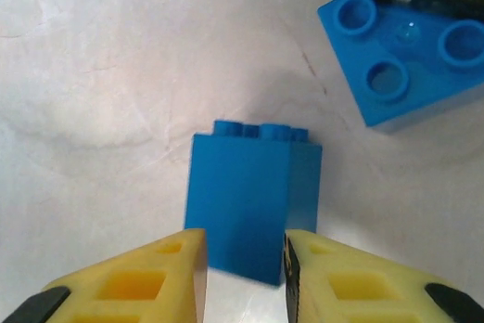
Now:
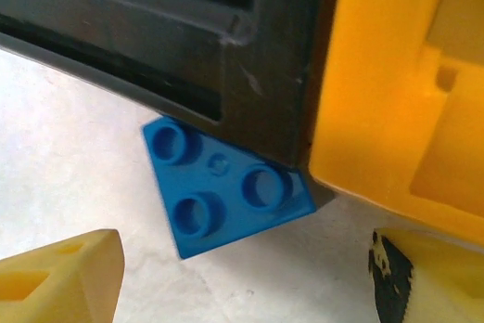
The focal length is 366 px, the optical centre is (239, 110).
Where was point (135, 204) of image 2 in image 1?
[272, 57]
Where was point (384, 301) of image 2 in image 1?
on the gripper
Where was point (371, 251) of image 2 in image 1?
on the gripper
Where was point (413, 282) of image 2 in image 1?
on the gripper
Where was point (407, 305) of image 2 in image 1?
on the gripper
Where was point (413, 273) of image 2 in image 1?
on the gripper
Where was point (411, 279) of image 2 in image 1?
on the gripper
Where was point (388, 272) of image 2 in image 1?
on the gripper
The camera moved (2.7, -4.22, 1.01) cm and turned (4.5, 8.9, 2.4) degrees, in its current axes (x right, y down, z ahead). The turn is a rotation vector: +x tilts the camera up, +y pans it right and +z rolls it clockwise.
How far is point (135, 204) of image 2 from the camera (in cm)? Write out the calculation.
Match in image 1: (272, 57)
Lens distortion: small
Corrected for the turn = (272, 57) rotated by (-4.5, -8.9, -2.4) degrees = (213, 86)
Parallax in y = 86 − 204 = -118 px
Pixels from centre = 86 − 110 = -24 px
Depth = (focal length × move down − pixels from centre × move ahead) / parallax = (366 × (-4.22) − (-24) × 1.01) / (-118) = (-1544.52 − (-24.24)) / (-118) = -1520.28 / (-118) = 12.9 cm
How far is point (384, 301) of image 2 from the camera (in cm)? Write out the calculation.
Match in image 1: it moves with the camera, so can't triangulate
Depth by eye ≈ 8.4 cm
